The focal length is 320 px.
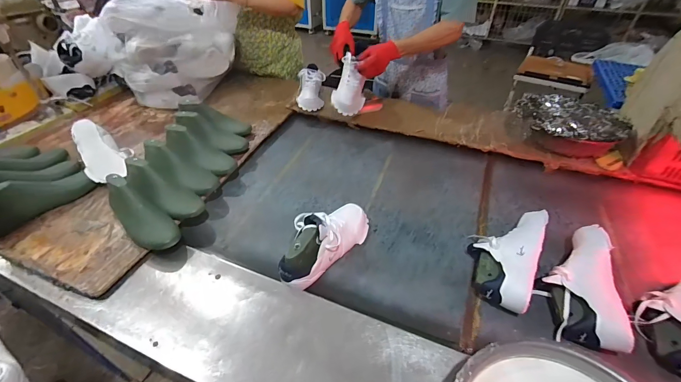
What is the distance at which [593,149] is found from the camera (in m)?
1.067

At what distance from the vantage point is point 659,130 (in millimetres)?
917

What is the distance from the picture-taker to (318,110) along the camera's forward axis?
1.263 metres

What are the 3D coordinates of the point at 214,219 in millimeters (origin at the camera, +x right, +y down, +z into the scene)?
(-364, 82, 916)

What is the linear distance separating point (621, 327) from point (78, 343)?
178.4 cm

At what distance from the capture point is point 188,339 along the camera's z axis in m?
0.624

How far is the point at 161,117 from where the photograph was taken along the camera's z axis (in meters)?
1.252

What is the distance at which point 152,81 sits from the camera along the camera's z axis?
1.260 m

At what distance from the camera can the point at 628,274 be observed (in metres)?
0.705

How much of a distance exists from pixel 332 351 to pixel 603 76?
5.437ft

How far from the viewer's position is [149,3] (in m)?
1.168

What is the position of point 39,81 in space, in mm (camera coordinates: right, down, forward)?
(-1175, -426, 1223)

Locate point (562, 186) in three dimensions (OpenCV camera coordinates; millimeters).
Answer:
(681, -15, 992)

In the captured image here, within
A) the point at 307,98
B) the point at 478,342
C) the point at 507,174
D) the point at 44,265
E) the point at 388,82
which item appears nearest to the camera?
the point at 478,342

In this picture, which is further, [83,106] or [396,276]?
[83,106]

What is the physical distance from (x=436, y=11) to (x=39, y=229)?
1.359 m

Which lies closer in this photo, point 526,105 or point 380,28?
point 526,105

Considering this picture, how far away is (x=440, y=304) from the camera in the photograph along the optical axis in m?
0.716

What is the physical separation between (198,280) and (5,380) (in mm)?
324

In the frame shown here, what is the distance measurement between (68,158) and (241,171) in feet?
1.829

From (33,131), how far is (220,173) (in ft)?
2.738

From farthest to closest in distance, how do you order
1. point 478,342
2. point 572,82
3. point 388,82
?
point 572,82, point 388,82, point 478,342

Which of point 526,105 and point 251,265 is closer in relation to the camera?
point 251,265
